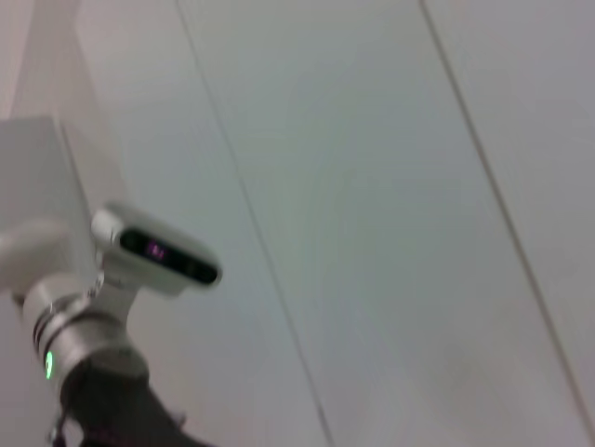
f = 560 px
Which one is closer to the lens, the surface at 549,356 or the surface at 88,197, in this image? The surface at 549,356.
what's the gap in depth from the surface at 392,267 to the surface at 76,48
Roughly is fine. About 67 centimeters.
At what distance from the camera does the surface at 411,148 appear? Roughly is fine. About 52 centimeters.
Tell me the distance from the viewpoint to the surface at 470,135. Roughly is fine. About 47 centimeters.
